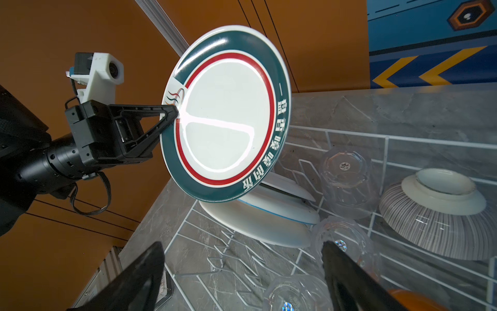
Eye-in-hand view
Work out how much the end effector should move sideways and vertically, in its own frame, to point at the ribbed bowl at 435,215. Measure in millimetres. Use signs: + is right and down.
(220, 62)
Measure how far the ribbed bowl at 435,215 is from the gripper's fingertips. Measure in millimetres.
243
